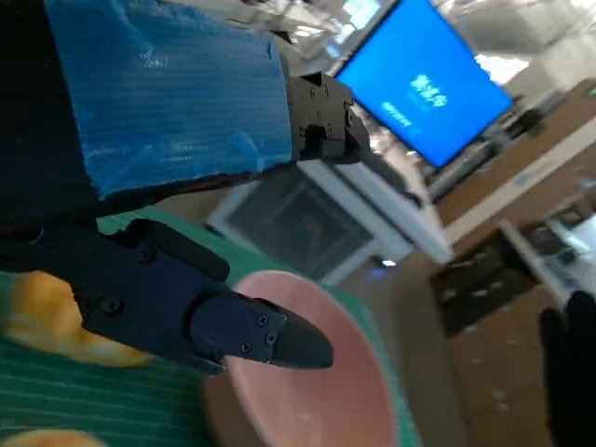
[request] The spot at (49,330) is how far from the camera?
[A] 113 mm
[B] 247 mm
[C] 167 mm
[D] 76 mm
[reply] B
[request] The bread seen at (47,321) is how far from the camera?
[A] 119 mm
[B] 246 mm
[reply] B
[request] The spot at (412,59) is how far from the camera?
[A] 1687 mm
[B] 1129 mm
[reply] B
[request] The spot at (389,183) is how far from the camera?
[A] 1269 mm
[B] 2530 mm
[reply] A
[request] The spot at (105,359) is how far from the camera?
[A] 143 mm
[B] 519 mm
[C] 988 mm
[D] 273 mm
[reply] D
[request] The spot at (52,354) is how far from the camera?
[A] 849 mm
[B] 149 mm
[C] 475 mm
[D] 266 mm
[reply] D
